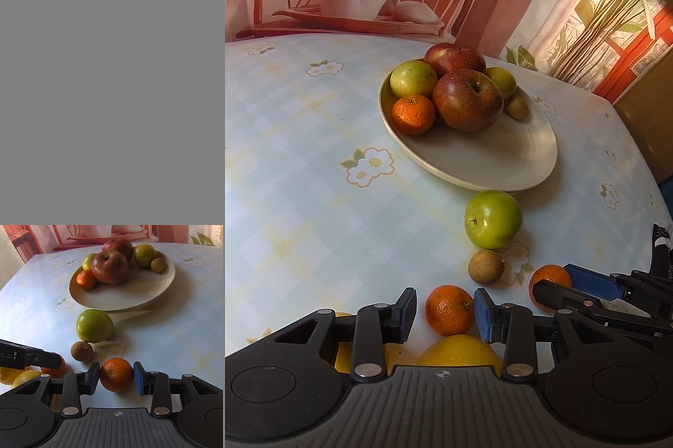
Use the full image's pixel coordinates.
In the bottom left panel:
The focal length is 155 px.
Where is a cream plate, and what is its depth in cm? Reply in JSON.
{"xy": [123, 301], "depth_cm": 24.9}
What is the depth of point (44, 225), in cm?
51.0
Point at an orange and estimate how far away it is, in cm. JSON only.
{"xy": [116, 374], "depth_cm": 13.3}
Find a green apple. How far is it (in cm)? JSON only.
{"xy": [94, 326], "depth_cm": 19.0}
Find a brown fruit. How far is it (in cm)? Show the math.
Position in the image: (82, 351)
Edge pixels: (70, 351), (93, 351)
Span in the image = 93 - 70 = 23 px
Real span ≈ 3.0 cm
Depth = focal length × real span / span in the image = 155 × 3.0 / 23 = 20.2 cm
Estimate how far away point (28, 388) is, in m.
0.073
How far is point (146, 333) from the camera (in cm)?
21.0
